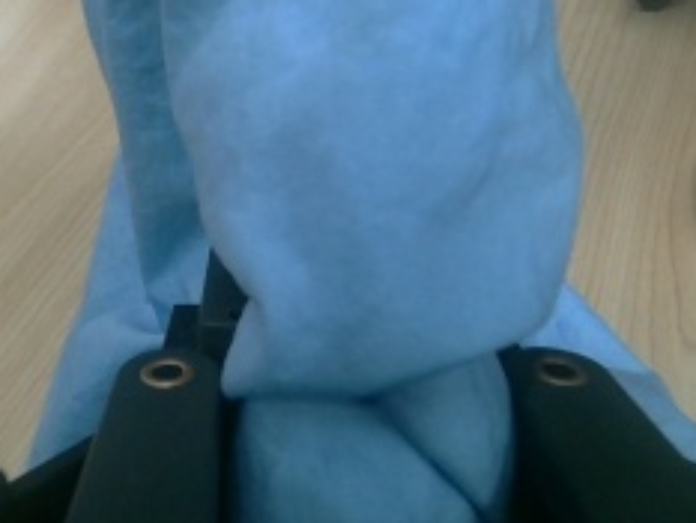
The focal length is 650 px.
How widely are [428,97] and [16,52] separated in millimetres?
238

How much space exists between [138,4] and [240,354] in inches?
2.02

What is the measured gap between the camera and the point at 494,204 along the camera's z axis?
7.4 centimetres

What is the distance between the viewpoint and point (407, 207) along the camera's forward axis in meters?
0.069

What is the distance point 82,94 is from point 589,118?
7.44 inches

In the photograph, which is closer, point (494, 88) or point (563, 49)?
point (494, 88)

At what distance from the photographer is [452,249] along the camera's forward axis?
0.072 meters

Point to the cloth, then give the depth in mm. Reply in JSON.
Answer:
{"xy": [371, 144], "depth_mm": 67}

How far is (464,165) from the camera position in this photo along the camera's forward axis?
0.070 meters

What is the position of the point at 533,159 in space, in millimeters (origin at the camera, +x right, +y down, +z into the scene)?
(20, -12, 76)

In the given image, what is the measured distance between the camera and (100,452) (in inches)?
2.40

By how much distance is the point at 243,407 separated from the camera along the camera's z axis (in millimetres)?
75

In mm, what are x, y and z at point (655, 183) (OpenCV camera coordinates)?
(102, -27, 232)

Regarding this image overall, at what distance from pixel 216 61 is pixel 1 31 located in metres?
0.236

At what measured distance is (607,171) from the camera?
233mm

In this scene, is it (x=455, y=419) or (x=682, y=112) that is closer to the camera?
(x=455, y=419)

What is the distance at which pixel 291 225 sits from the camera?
0.068 metres

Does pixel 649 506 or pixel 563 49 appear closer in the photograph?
pixel 649 506
